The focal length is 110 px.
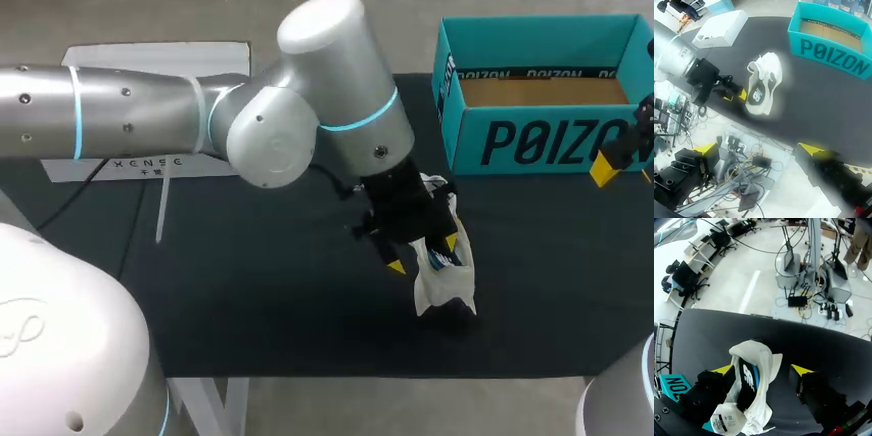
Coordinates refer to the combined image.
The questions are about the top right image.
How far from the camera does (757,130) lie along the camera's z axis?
46.9 centimetres

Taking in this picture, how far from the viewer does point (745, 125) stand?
0.490 metres

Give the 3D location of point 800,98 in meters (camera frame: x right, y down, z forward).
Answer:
(0.153, -0.041, 0.433)

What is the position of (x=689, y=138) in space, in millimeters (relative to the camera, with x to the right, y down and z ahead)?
(-1297, 545, 1582)

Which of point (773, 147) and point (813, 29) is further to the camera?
point (773, 147)

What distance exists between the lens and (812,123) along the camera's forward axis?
40.6 centimetres

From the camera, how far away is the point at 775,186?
1.045 meters

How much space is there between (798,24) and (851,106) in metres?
0.488

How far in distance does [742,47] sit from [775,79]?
312mm

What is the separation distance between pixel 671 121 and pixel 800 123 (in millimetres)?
2051

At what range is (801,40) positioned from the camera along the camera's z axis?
348mm

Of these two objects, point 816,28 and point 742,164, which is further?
point 742,164

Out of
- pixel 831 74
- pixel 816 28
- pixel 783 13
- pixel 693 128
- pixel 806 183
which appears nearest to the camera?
pixel 831 74

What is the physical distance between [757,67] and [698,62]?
0.191m

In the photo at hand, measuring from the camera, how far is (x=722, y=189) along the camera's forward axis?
727 millimetres

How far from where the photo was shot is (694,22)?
2.432 metres

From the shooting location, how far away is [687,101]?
65.98 inches
